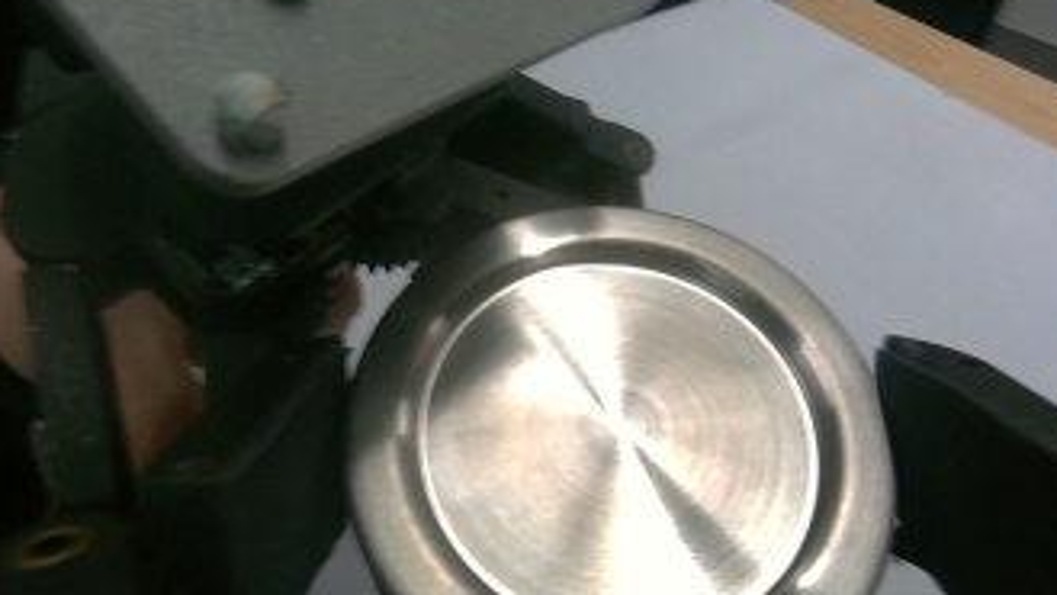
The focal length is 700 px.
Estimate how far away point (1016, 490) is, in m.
0.069
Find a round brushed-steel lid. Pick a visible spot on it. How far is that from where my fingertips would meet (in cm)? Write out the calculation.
Where the fingertips would meet: at (603, 377), depth ≈ 11.2 cm
Round brushed-steel lid: at (621, 461), depth ≈ 7.6 cm
Forward = object depth - fingertip depth = 7.6 - 11.2 = -3.6 cm
Right of the fingertips ≈ -0.1 cm
Down from the fingertips ≈ 0.7 cm
Total distance = √(forward² + right² + down²) = √((-3.6)² + (-0.1)² + 0.7²) = 3.7 cm
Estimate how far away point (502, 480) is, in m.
0.075
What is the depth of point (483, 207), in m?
0.124
